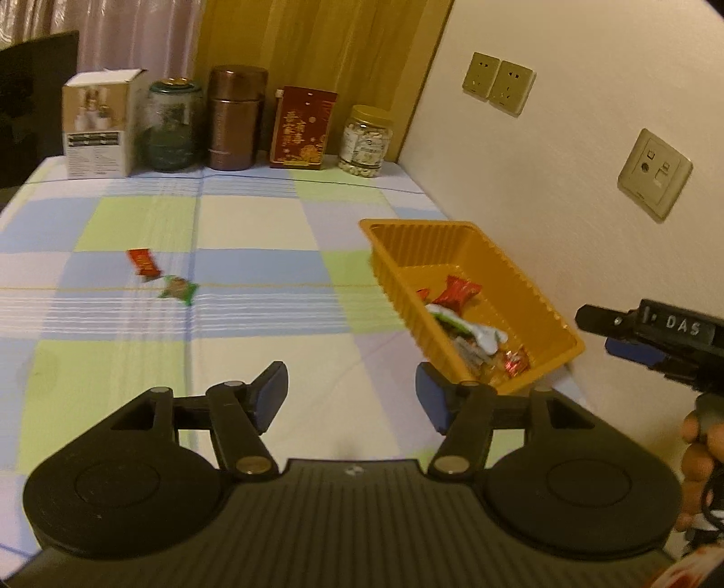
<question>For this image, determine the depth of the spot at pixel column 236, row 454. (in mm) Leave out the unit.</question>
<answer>64</answer>
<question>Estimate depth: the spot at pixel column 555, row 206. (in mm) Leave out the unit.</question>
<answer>425</answer>
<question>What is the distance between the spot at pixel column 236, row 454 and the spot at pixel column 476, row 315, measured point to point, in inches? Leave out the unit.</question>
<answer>17.0</answer>
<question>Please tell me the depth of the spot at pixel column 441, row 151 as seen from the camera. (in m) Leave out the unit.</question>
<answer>0.661</answer>
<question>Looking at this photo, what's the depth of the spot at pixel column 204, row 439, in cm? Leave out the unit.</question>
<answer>23.4</answer>
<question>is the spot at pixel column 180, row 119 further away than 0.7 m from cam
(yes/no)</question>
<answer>no</answer>
